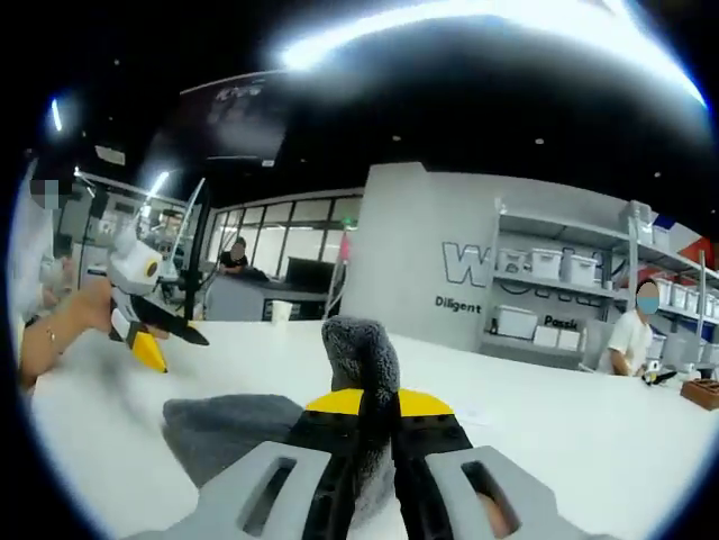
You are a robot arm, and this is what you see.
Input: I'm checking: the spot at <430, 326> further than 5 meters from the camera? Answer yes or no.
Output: No.
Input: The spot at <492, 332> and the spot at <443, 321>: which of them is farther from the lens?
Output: spot at <443, 321>
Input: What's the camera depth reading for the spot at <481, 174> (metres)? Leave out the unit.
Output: 2.57
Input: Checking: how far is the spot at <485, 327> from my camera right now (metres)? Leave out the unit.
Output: 2.29
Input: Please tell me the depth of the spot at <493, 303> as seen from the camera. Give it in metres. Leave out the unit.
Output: 2.37
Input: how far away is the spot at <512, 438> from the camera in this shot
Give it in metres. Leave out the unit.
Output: 0.27
